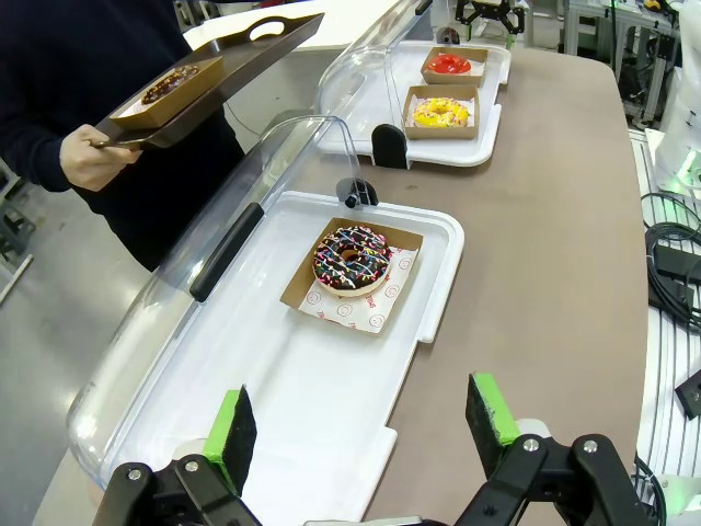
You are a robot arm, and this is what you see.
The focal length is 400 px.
Side to side, the width of the sprinkled donut @ 352,258 is about 3.4 inches.
Along the camera's viewing axis, the sprinkled donut @ 352,258 is 18.5 inches out.
